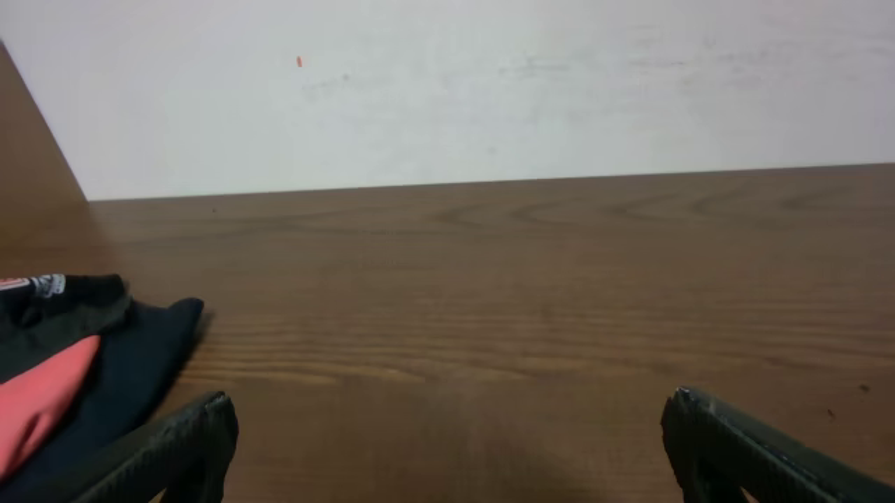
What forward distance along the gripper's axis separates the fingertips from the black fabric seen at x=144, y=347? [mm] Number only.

193

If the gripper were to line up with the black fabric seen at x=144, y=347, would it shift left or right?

left

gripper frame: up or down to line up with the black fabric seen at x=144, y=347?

down

